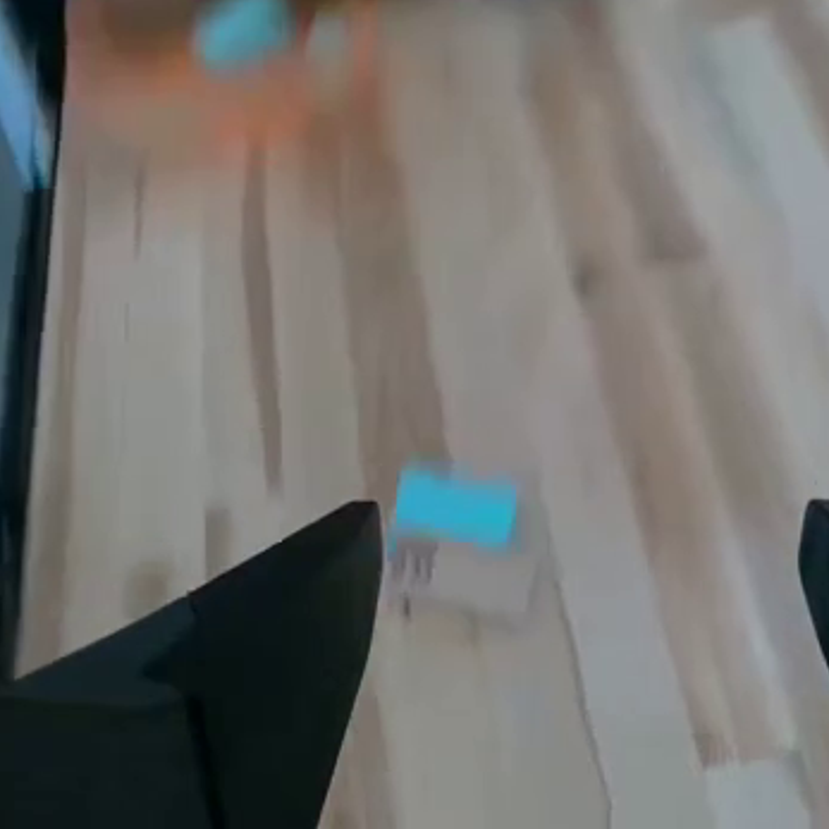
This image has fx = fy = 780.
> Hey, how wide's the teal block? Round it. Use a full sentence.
A grasp on the teal block requires a jaw opening of about 3 centimetres.
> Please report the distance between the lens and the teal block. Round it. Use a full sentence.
The depth of the teal block is 39 centimetres.
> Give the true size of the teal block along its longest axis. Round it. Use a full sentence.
The maximum extent of the teal block is roughly 6 centimetres.
